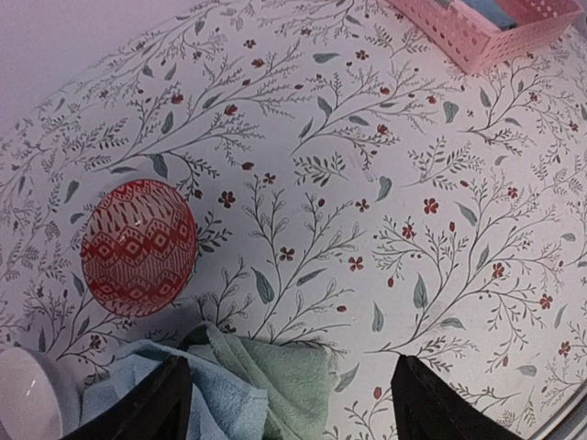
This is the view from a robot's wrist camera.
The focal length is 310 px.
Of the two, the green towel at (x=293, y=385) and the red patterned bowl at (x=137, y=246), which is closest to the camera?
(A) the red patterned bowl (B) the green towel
B
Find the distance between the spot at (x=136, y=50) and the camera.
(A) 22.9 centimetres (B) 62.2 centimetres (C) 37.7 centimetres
C
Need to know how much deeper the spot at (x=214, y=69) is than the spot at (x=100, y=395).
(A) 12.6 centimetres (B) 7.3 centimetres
A
